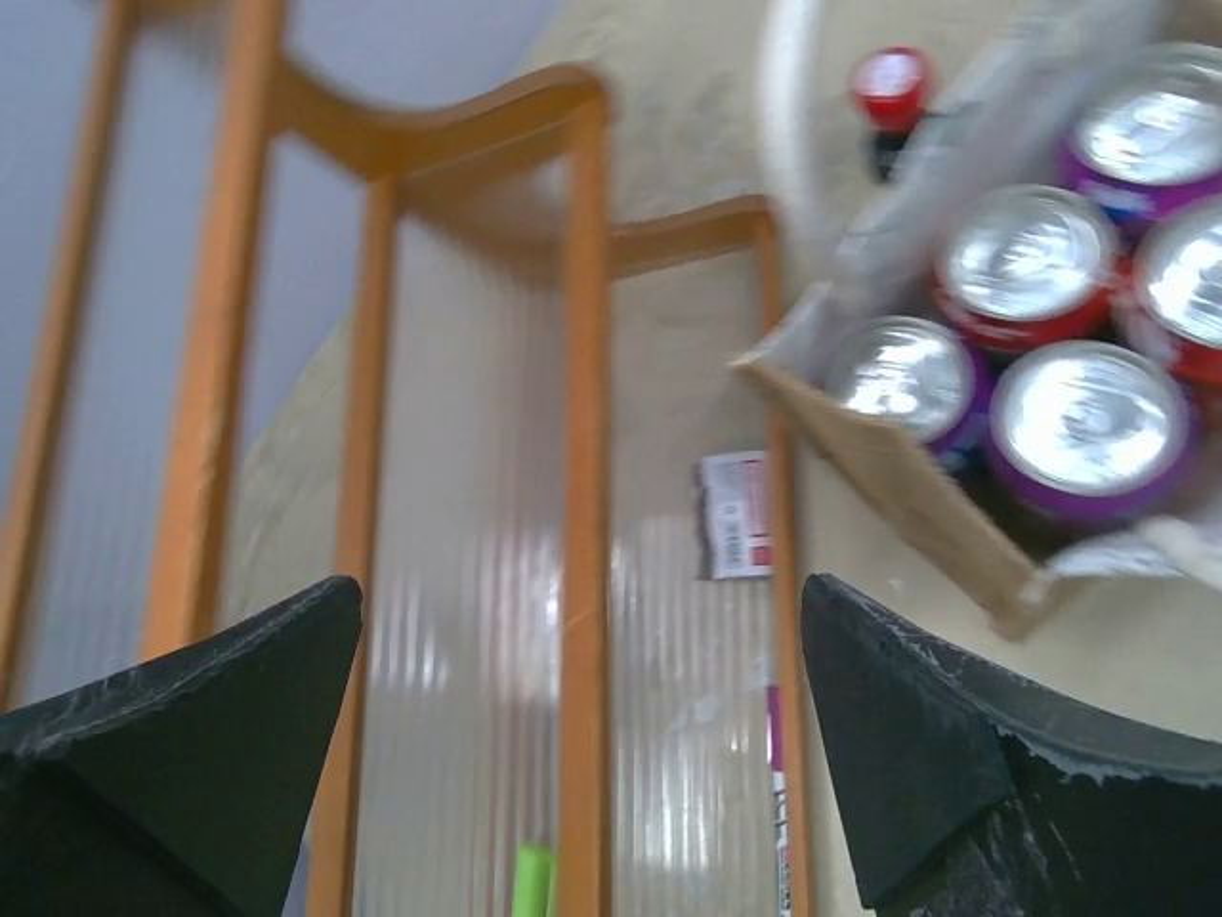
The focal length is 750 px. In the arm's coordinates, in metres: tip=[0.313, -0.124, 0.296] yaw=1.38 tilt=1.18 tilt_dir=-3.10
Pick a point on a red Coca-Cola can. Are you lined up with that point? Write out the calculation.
Red Coca-Cola can: pixel (1024, 272)
Where the gripper would land if lowered vertically: (860, 647)
Gap right in the image ≈ 0.096 m
Gap up in the image ≈ 0.126 m
Image right, in the arm's axes = (cos(yaw), sin(yaw)) = (cos(1.38), sin(1.38)) = (0.190, 0.982)
Image up, in the arm's axes = (-sin(yaw), cos(yaw)) = (-0.982, 0.190)
Move = gap right * image right + gap up * image up = 0.096 * (0.190, 0.982) + 0.126 * (-0.982, 0.190) = (-0.105, 0.118) m
Target = tip + move = (0.313, -0.124) + (-0.105, 0.118) = (0.208, -0.006) m
Distance to move = sqrt((-0.105)^2 + 0.118^2) = 0.158 m
Lined up (within 0.02 m)? 0.158 >= 0.02, so no
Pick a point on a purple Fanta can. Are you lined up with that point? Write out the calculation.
Purple Fanta can: pixel (1142, 151)
Where the gripper would land if lowered vertically: (860, 647)
Gap right in the image ≈ 0.139 m
Gap up in the image ≈ 0.164 m
Image right, in the arm's axes = (cos(yaw), sin(yaw)) = (cos(1.38), sin(1.38)) = (0.190, 0.982)
Image up, in the arm's axes = (-sin(yaw), cos(yaw)) = (-0.982, 0.190)
Move = gap right * image right + gap up * image up = 0.139 * (0.190, 0.982) + 0.164 * (-0.982, 0.190) = (-0.135, 0.168) m
Target = tip + move = (0.313, -0.124) + (-0.135, 0.168) = (0.178, 0.044) m
Distance to move = sqrt((-0.135)^2 + 0.168^2) = 0.216 m
Lined up (within 0.02 m)? 0.216 >= 0.02, so no
